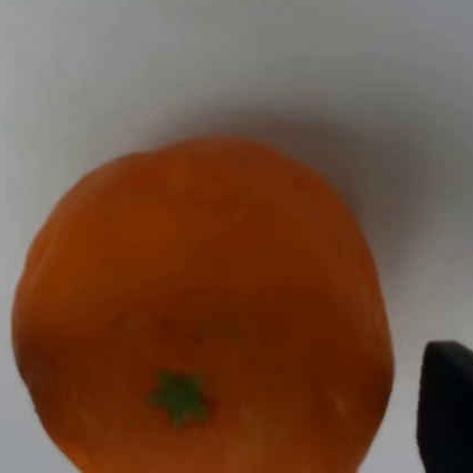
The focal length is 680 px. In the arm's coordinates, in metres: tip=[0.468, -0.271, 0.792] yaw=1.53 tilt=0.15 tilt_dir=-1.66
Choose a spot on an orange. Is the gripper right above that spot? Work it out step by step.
Orange: pixel (204, 306)
Spot straight below the gripper: (193, 375)
Gap right in the image ≈ 0.001 m
Gap up in the image ≈ 0.012 m
Image right, in the arm's axes = (cos(yaw), sin(yaw)) = (cos(1.53), sin(1.53)) = (0.041, 0.999)
Image up, in the arm's axes = (-sin(yaw), cos(yaw)) = (-0.999, 0.041)
Move = gap right × image right + gap up × image up = 0.001 × (0.041, 0.999) + 0.012 × (-0.999, 0.041) = (-0.012, 0.001) m
Goal = tip + move = (0.468, -0.271) + (-0.012, 0.001) = (0.456, -0.270) m
Length of the move = √((-0.012)² + 0.001²) = 0.012 m
Lined up (within 0.02 m)? 0.012 < 0.02, so yes
